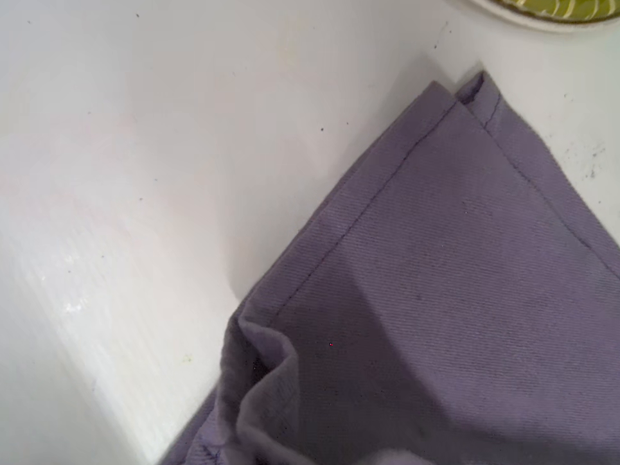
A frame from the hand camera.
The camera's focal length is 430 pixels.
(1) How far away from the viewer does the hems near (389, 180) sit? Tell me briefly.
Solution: The estimated depth of the hems near (389, 180) from the camera is 190 mm.
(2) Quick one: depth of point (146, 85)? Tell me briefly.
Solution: Along the camera's viewing axis, point (146, 85) is 173 mm out.
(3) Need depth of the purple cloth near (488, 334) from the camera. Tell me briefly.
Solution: The camera sees the purple cloth near (488, 334) at a depth of 203 mm.
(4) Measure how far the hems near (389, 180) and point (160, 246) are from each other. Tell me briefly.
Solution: The segment joining the hems near (389, 180) and point (160, 246) has a length of 99 mm.
